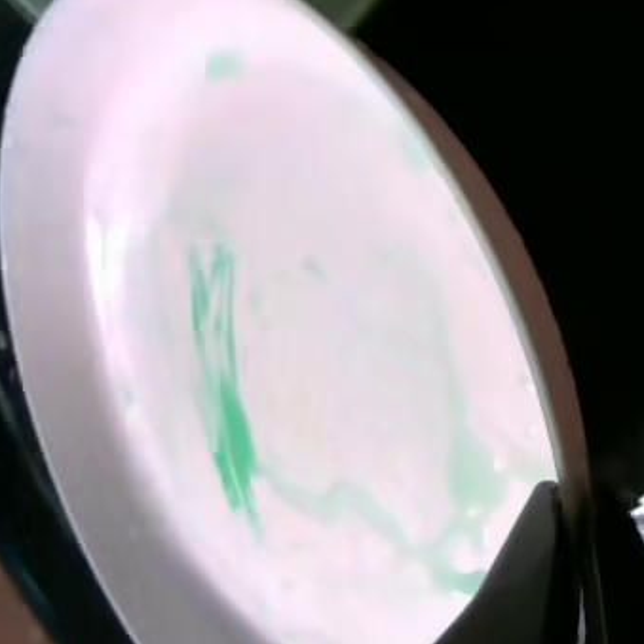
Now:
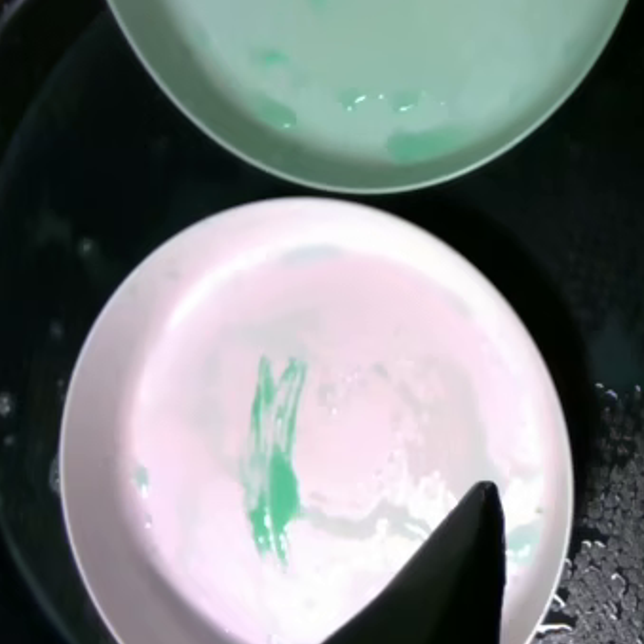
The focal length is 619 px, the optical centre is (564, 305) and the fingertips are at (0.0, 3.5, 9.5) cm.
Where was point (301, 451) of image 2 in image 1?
[246, 383]
